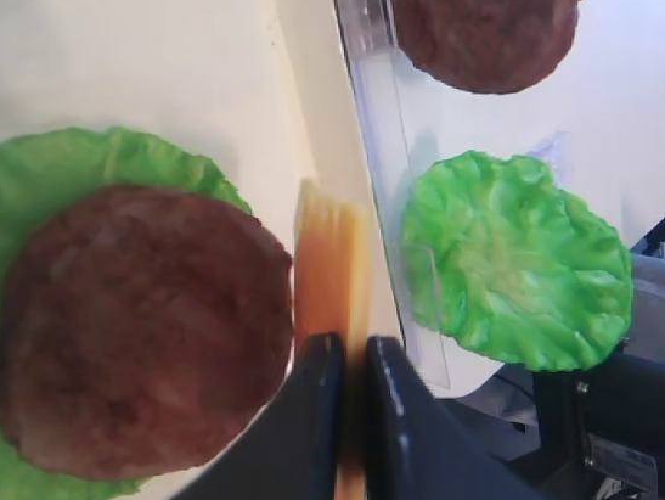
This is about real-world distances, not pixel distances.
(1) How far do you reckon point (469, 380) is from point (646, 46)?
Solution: Around 29.6 cm.
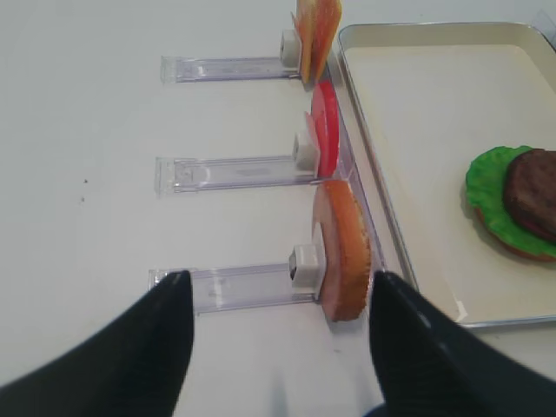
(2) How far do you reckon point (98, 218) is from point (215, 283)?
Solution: Around 11.8 cm.
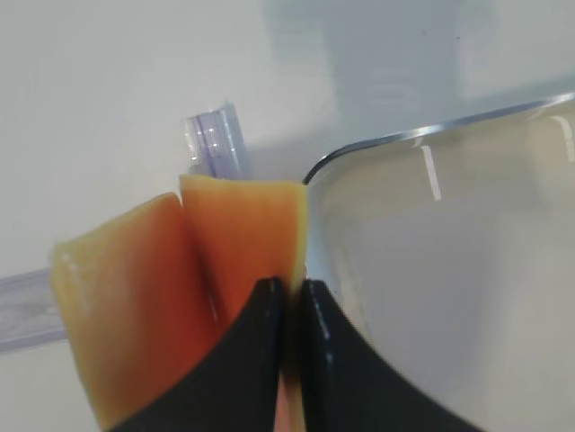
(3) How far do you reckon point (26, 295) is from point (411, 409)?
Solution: Around 19.7 cm.
